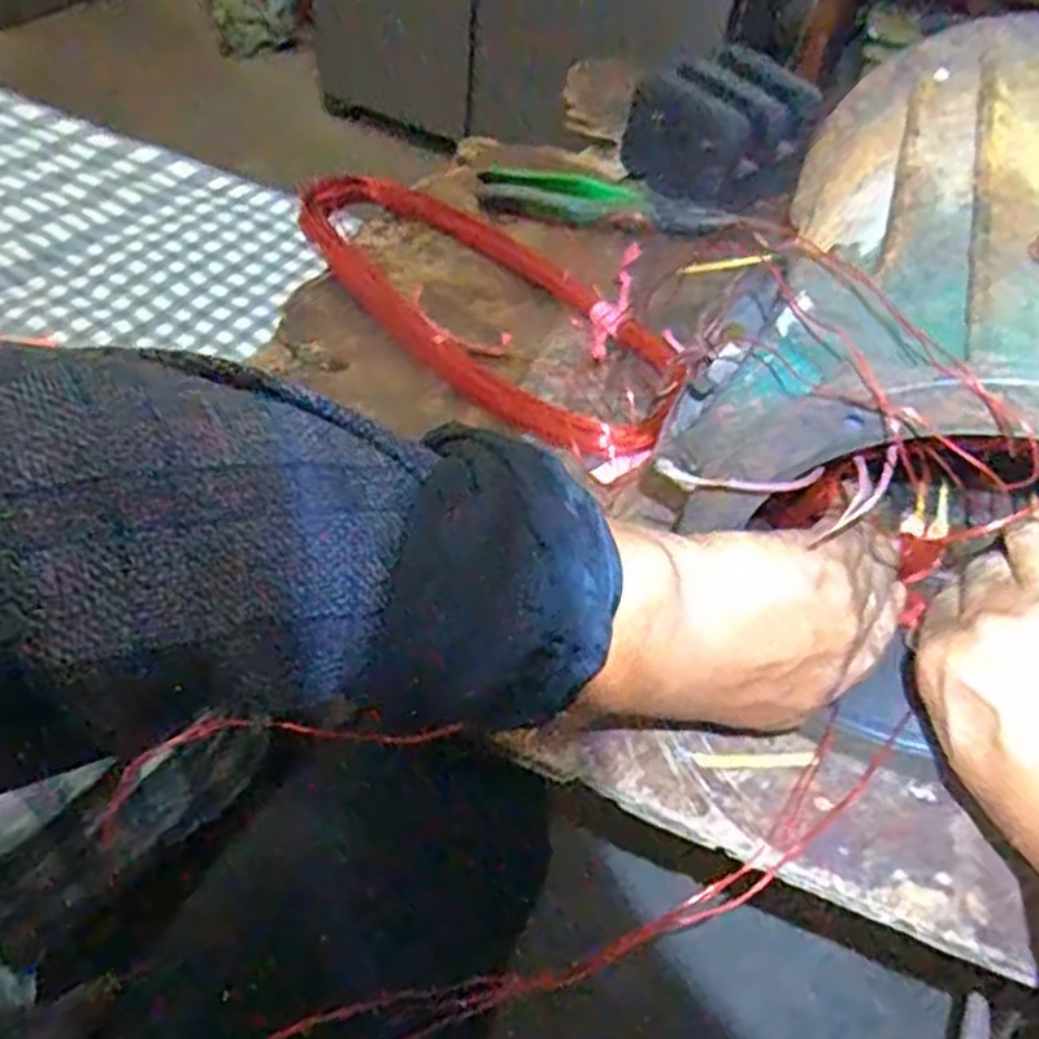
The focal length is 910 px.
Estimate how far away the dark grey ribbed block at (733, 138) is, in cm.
72.9
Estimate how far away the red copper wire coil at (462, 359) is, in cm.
61.0
